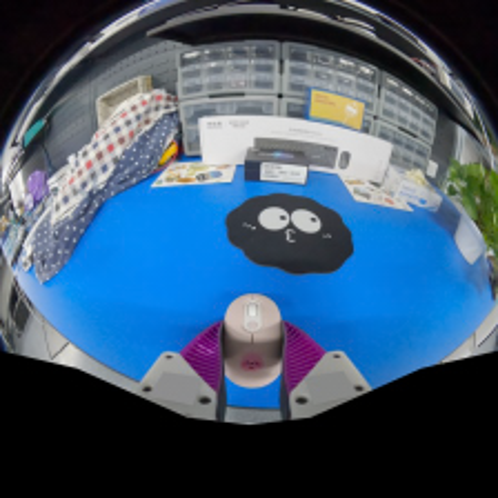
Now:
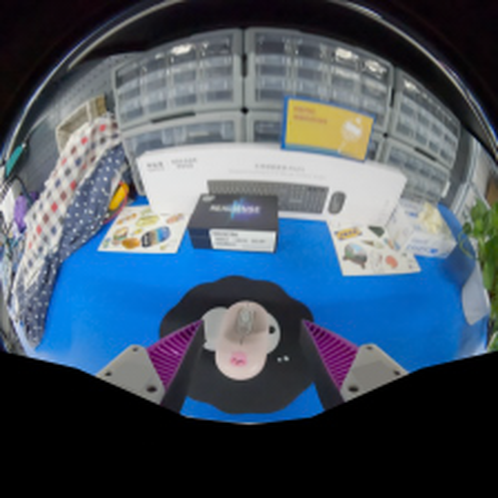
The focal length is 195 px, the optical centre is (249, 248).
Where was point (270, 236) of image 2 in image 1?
[303, 170]
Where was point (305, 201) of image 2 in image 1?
[322, 157]
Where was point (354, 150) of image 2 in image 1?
[353, 123]
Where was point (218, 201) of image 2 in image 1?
[263, 151]
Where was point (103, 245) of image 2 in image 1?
[156, 183]
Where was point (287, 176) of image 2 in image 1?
[311, 138]
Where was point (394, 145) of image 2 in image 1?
[382, 124]
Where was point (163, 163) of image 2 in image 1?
[222, 123]
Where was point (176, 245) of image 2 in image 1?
[230, 178]
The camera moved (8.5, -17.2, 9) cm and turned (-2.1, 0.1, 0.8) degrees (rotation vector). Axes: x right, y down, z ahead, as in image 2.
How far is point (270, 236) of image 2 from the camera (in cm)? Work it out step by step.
In image 1: (303, 170)
Lens distortion: too large to triangulate
Depth ≈ 29.9 cm
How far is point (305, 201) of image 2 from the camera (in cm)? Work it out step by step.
In image 1: (322, 157)
Lens distortion: too large to triangulate
Depth ≈ 35.2 cm
